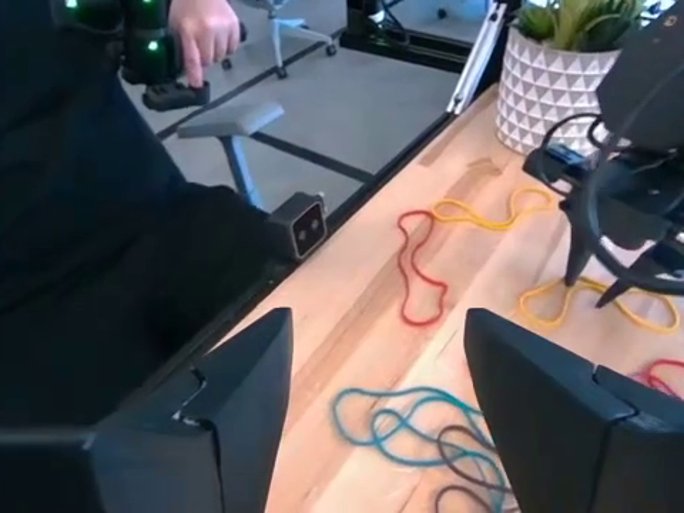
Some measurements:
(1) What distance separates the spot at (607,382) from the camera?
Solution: approx. 2.7 in
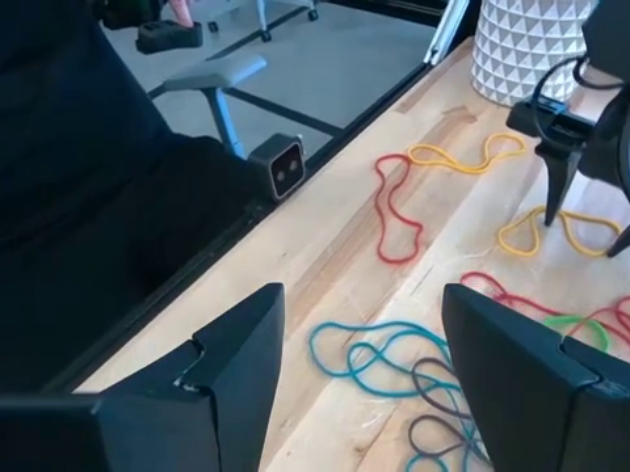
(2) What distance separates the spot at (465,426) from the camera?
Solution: approx. 10.4 in
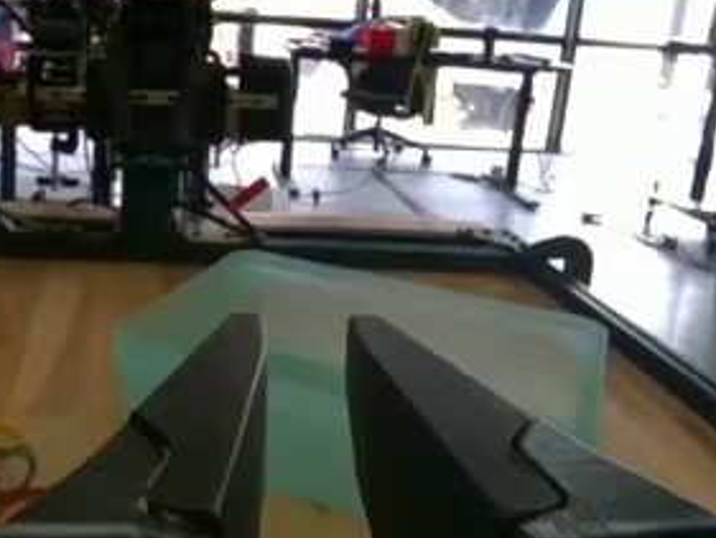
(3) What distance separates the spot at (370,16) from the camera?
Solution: approx. 187.0 in
